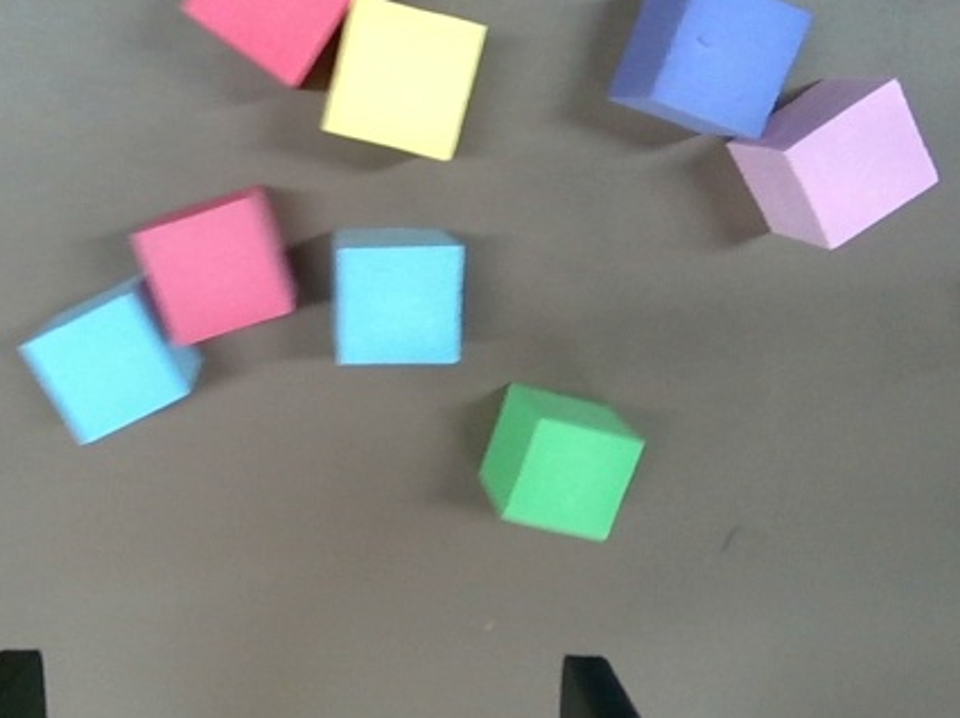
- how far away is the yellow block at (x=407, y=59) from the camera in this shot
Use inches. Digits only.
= 15.9
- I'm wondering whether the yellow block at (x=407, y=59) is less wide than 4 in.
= yes
